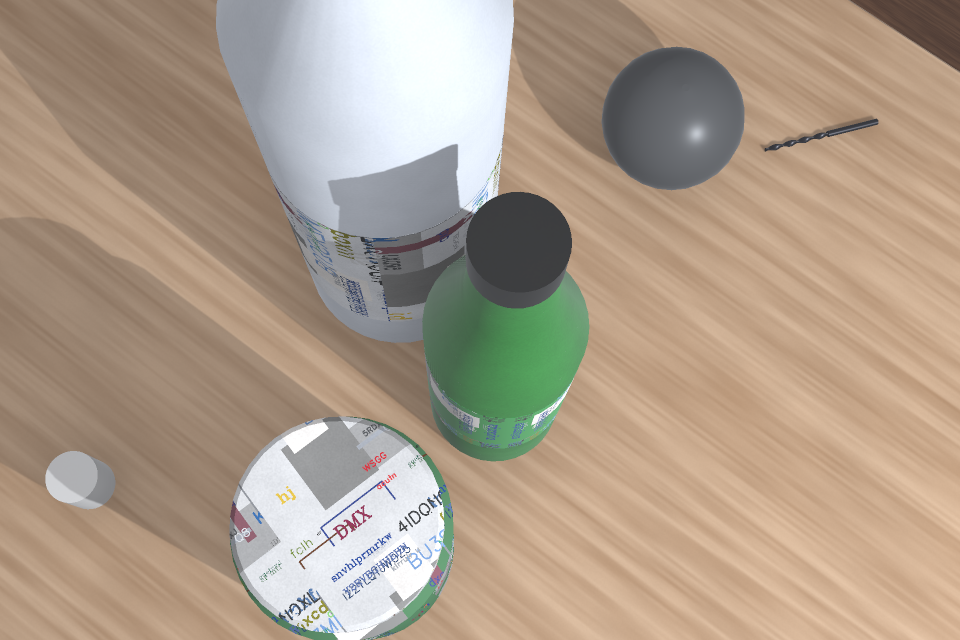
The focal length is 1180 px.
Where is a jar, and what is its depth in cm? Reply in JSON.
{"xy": [342, 530], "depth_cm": 41.7}
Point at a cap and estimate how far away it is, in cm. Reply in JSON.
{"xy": [80, 480], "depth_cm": 51.6}
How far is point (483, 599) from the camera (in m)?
0.534
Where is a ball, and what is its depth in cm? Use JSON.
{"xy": [673, 118], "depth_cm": 52.6}
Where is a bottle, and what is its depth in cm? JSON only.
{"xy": [505, 330], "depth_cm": 37.1}
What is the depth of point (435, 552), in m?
0.417
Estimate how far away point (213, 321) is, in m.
0.564
